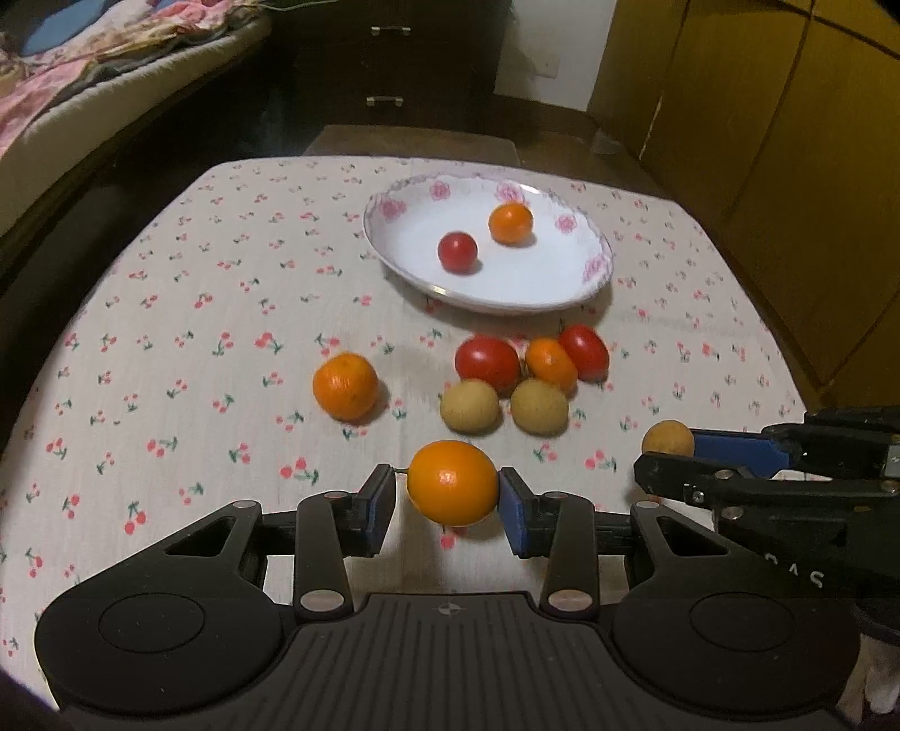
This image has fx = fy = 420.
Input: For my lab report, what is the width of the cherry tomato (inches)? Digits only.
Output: 1.1
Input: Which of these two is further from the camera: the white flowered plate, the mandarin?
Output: white flowered plate
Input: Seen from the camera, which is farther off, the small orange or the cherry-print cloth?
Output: small orange
